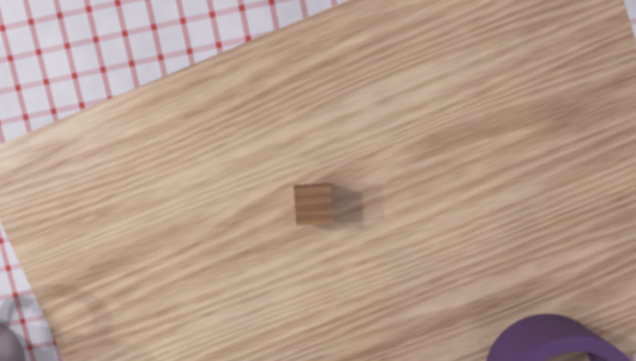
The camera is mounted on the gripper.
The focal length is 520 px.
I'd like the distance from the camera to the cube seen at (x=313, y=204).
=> 39.1 centimetres
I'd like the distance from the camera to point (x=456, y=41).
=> 41.3 centimetres
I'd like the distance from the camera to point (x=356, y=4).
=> 40.7 centimetres
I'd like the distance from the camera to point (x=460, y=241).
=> 42.8 centimetres
